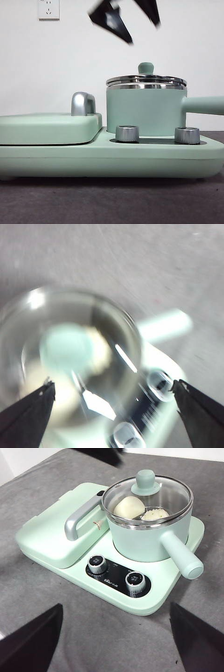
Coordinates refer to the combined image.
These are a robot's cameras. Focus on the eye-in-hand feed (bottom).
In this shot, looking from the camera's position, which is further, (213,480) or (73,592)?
(213,480)

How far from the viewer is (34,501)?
729 mm

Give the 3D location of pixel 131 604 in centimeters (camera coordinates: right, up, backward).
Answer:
(3.2, -7.3, -33.9)

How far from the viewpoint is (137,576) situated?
0.35 m

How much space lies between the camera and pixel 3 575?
0.51 m

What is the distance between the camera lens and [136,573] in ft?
1.17

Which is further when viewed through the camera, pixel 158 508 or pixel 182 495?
pixel 158 508

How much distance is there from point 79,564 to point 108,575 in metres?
0.07

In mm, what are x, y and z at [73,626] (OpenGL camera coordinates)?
(-71, -122, -390)

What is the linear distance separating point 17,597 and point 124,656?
10.39 inches

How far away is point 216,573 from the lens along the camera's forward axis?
413 millimetres

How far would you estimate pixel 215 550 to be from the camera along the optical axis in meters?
0.45

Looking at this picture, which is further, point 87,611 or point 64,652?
point 87,611

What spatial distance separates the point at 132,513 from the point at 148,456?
0.53 m

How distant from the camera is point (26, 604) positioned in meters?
0.44

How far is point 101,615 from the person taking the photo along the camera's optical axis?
0.40m

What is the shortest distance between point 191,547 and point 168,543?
9.1 cm
